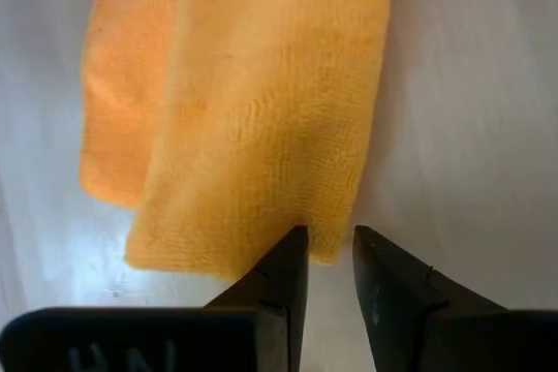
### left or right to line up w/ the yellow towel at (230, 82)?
left

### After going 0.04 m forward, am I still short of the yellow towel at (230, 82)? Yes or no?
no

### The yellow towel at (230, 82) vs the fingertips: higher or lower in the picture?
higher

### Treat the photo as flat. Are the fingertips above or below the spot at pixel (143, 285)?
above

